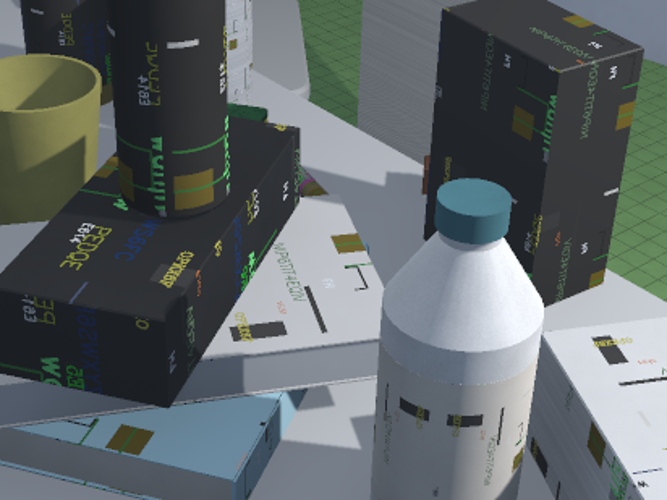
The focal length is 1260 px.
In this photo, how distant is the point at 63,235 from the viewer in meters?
0.595

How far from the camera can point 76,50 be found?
0.907m

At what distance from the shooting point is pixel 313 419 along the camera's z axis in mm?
642

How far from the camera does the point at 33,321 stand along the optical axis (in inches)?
22.10

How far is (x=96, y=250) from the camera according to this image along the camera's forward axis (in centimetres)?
58.6

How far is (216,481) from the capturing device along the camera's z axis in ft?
1.879

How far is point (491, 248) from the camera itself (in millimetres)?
500

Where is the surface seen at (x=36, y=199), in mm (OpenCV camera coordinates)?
(-174, -29, 749)

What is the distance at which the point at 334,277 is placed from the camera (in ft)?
2.168

